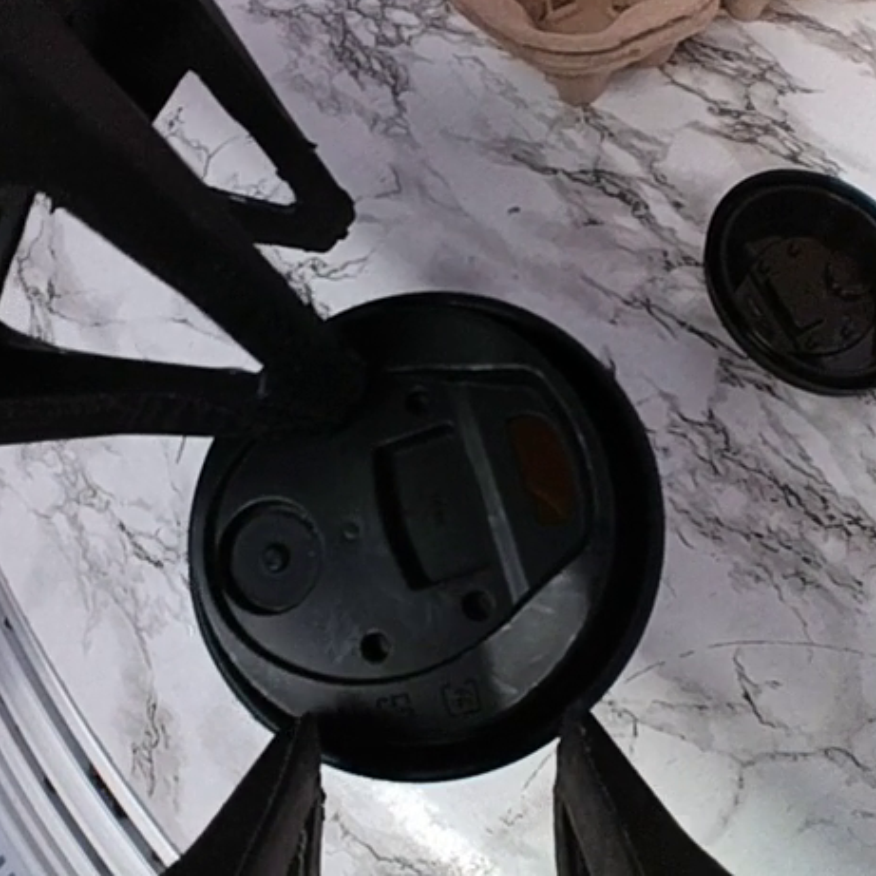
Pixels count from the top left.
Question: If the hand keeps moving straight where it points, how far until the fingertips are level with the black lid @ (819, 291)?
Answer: Close to 15.1 cm.

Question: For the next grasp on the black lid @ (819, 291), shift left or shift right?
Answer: I'd say right.

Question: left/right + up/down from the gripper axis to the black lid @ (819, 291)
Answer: It's 14.7 cm right and 3.5 cm up in the gripper's frame.

